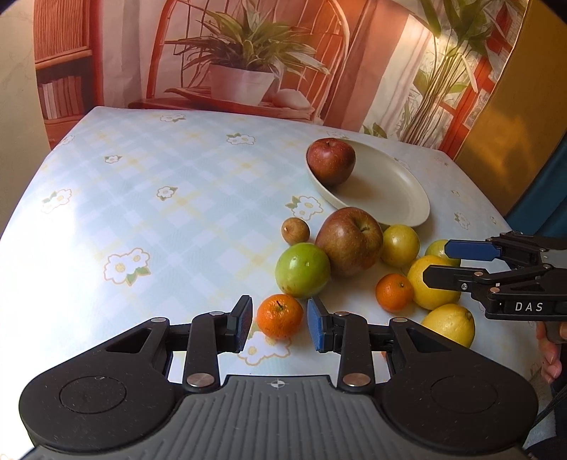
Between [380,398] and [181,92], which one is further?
[181,92]

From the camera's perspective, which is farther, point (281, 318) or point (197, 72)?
point (197, 72)

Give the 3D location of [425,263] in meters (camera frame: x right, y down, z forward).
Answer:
(0.146, 0.023, 0.234)

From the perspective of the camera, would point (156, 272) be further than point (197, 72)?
No

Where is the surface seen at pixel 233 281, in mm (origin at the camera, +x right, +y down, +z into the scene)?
(-39, 37, 227)

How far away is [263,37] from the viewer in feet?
1.376

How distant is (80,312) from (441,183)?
2.003 ft

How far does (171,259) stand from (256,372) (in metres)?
0.123

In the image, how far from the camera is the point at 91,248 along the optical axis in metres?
0.210

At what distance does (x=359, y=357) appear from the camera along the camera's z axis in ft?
0.232

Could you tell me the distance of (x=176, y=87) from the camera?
48.6 cm

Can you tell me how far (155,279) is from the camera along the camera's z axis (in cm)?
21.0

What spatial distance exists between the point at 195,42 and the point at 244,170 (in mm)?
339

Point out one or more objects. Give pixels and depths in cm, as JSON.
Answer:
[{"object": "small tangerine", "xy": [280, 316], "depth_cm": 18.6}, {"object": "larger russet apple", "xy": [349, 246], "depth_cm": 21.5}, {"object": "large yellow citrus", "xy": [434, 298], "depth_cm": 21.9}, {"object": "small brown fruit", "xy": [295, 231], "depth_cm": 25.3}, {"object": "green fruit", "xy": [303, 270], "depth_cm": 20.1}, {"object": "cream plate", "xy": [397, 191], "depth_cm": 38.0}]

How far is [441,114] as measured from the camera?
23.36 inches

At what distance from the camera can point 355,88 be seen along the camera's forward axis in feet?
1.772

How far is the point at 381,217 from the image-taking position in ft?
1.080

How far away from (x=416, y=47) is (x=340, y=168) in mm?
473
